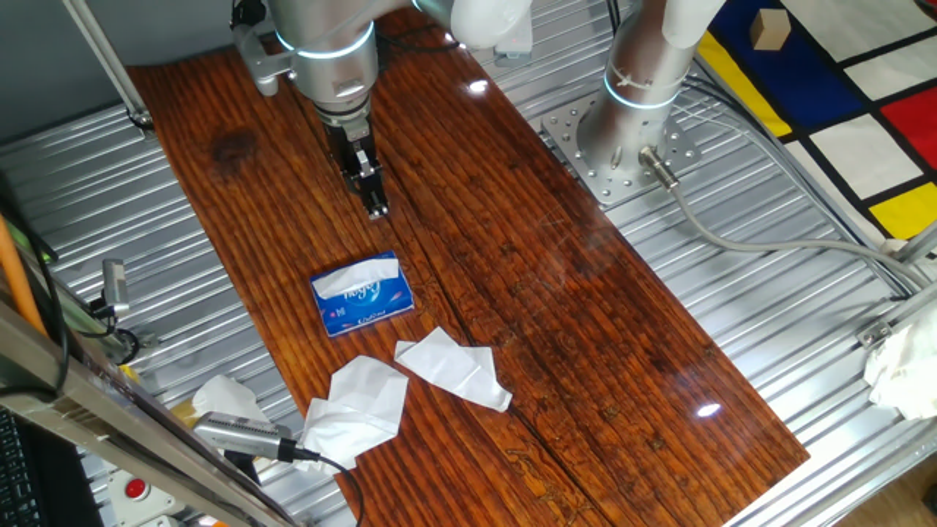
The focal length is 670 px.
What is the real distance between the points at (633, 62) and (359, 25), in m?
0.50
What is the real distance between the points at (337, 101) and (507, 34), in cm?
20.2
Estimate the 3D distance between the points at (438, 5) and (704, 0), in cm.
44.1
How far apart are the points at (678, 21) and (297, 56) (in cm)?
51.9
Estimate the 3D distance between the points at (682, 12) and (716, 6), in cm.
6.7
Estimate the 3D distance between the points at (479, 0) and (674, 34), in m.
0.44
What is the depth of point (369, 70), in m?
0.73
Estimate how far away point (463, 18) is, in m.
0.62
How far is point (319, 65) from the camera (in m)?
0.69
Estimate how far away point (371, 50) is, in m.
0.72
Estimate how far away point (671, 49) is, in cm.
96.7
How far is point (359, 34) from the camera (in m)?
0.68
